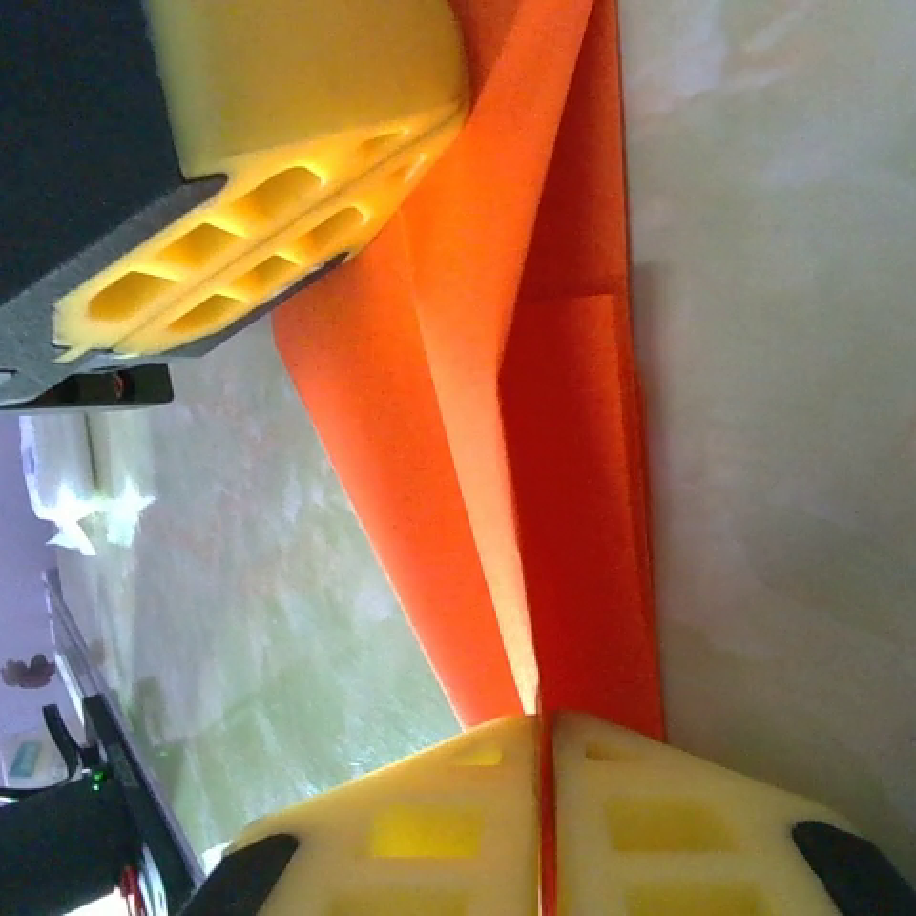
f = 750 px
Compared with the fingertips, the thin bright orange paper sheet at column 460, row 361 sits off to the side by 0.4 inches left.
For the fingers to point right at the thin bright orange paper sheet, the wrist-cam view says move up.
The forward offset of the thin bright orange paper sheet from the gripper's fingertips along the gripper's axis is 1.1 inches.
